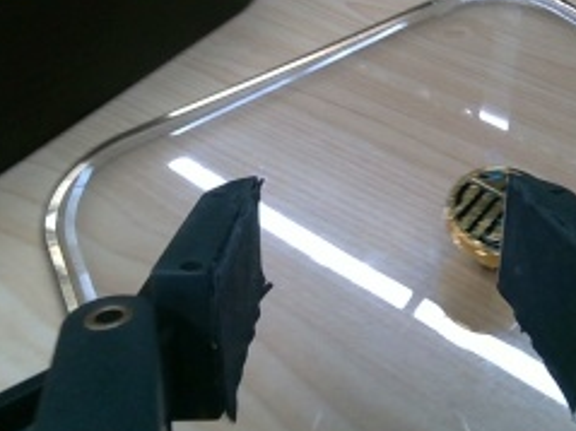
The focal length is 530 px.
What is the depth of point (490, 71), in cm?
23.6
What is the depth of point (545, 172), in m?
0.197
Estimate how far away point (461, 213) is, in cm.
15.1
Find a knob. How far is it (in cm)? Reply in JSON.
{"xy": [475, 213], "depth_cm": 15.0}
